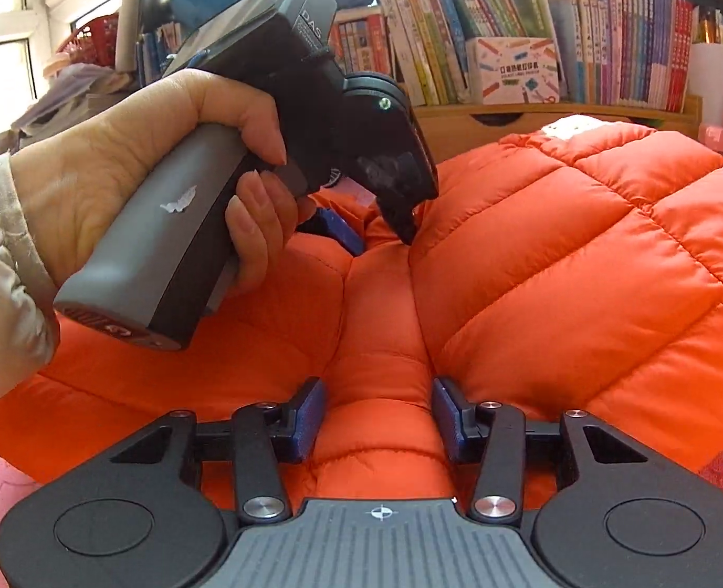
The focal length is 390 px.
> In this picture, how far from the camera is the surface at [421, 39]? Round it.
47 cm
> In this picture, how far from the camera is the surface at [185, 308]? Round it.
10 cm
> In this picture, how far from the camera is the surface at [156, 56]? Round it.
41 cm
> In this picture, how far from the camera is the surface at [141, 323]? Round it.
9 cm
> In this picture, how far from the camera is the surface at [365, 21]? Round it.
43 cm
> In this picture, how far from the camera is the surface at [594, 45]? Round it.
40 cm
